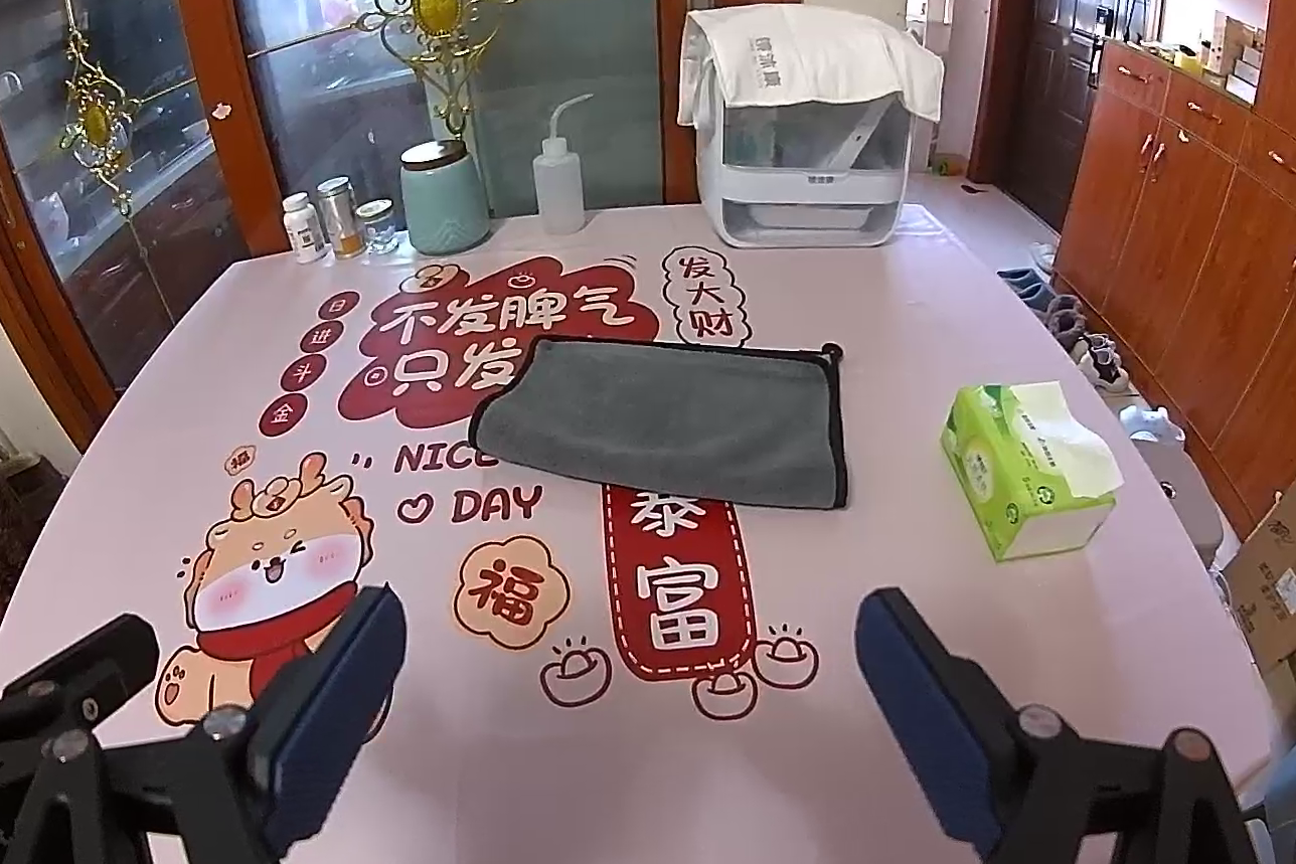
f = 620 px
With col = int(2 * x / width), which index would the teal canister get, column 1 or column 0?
column 0
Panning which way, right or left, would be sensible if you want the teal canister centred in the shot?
left
